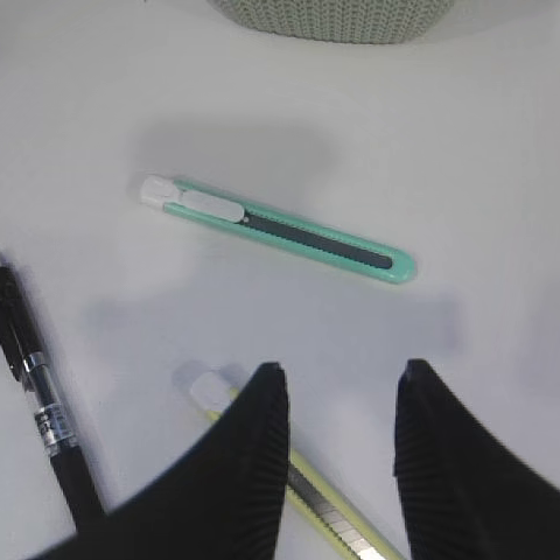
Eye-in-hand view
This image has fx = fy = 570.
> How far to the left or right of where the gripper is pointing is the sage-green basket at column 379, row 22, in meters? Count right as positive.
0.023
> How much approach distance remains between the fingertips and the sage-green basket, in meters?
0.192
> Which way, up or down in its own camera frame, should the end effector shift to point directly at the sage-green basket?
up
